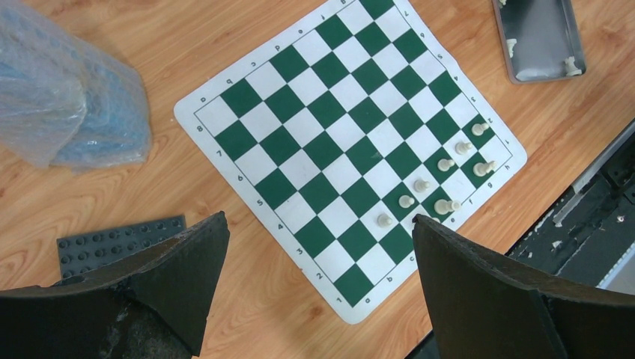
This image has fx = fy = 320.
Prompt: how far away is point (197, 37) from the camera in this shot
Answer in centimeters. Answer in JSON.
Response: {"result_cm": 39.0}

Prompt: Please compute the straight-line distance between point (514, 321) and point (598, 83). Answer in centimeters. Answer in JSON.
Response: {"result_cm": 57.7}

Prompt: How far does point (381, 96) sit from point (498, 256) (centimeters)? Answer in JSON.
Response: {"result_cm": 34.8}

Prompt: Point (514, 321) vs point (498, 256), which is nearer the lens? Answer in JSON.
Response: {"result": "point (514, 321)"}

